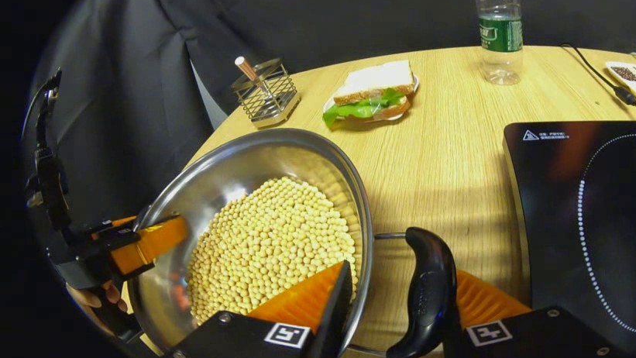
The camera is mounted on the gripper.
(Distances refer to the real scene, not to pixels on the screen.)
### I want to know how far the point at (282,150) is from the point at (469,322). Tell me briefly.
They're about 8.7 inches apart.

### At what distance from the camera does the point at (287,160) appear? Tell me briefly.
I'd estimate 9.9 inches.

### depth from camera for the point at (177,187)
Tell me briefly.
It's roughly 10.4 inches from the lens.

